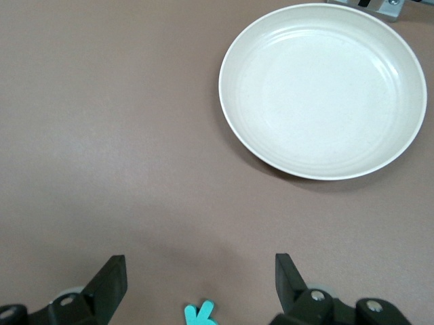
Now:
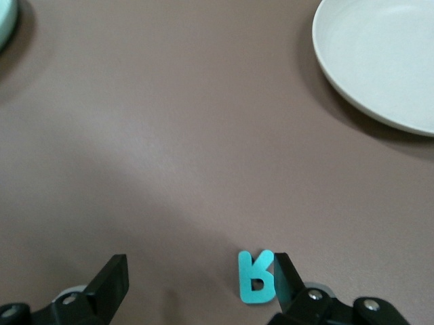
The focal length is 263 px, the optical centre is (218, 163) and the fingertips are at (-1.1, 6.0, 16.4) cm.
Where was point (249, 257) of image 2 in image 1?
[193, 310]
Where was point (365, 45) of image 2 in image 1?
[271, 89]
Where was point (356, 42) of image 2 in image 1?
[263, 86]
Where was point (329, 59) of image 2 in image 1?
[241, 109]
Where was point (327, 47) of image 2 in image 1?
[238, 96]
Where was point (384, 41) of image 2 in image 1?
[286, 83]
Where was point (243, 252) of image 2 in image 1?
[188, 307]
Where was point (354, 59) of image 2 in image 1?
[263, 105]
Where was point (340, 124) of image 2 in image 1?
[254, 169]
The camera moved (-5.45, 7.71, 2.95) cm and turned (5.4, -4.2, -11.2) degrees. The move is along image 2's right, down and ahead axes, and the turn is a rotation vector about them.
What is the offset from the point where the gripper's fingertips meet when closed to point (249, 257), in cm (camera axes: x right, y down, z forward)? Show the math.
Same point in image 1: (193, 310)
Lens distortion: small
Without the rotation = (193, 310) rotated by (-5.4, 4.2, 11.2) degrees = (179, 336)
Parallax in y = 336 - 257 = 79 px
Pixels from centre = 336 - 163 = 173 px
Depth = (focal length * move down - pixels from centre * move ahead) / parallax = (263 * 7.71 - 173 * 2.95) / 79 = (2027.73 - 510.35) / 79 = 1517.38 / 79 = 19.2 cm
Right of the camera = (x - centre x) * depth / focal length = (249 - 218) * 19.2 / 263 = 2.3 cm
Down from the camera = (y - centre y) * depth / focal length = (257 - 163) * 19.2 / 263 = 6.9 cm
From the fingertips = (right, down, depth) - fingertips = (2.3, 6.9, 19.2) - (-1.1, 6.0, 16.4) = (3.4, 0.9, 2.8) cm
Between the fingers? no
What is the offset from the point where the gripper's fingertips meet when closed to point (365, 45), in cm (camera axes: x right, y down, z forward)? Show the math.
Same point in image 1: (271, 89)
Lens distortion: small
Without the rotation = (271, 89) rotated by (-5.4, 4.2, 11.2) degrees = (301, 127)
Parallax in y = 127 - 45 = 82 px
Pixels from centre = 127 - 163 = -36 px
Depth = (focal length * move down - pixels from centre * move ahead) / parallax = (263 * 7.71 - (-36) * 2.95) / 82 = (2027.73 - (-106.2)) / 82 = 2133.93 / 82 = 26.0 cm
Right of the camera ~ 14.6 cm
Down from the camera ~ -11.9 cm
From the fingertips = (right, down, depth) - fingertips = (14.6, -11.9, 26.0) - (-1.1, 6.0, 16.4) = (15.7, -17.9, 9.6) cm
Between the fingers? no
